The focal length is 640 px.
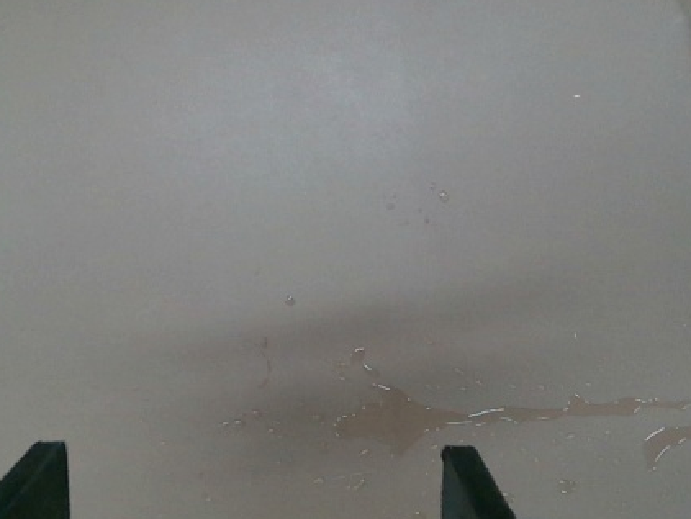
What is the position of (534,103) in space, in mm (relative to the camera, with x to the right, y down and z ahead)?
(156, -130, 532)

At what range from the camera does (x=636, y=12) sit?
1.720ft

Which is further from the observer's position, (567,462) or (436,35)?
(567,462)

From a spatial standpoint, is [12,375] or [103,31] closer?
[103,31]

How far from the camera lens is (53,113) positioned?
1.723 ft

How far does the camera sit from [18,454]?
56.0cm

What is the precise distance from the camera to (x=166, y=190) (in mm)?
535

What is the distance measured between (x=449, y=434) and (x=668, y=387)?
0.188 m

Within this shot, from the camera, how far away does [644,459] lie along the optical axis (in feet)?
1.863

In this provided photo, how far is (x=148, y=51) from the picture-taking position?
1.708 ft

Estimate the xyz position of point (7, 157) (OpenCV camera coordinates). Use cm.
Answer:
(-29.6, -8.9, 52.9)

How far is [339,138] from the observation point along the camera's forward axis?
0.532 meters

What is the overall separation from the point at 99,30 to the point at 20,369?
1.007 ft

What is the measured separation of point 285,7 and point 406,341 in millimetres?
301

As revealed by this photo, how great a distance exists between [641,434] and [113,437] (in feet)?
1.496

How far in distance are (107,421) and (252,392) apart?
0.439 ft

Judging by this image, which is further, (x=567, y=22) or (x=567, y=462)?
(x=567, y=462)

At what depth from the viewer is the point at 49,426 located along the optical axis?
0.558 metres

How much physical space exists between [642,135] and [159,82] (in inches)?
16.02

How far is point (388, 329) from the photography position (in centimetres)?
55.2

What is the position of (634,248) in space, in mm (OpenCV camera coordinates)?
(240, -10, 547)
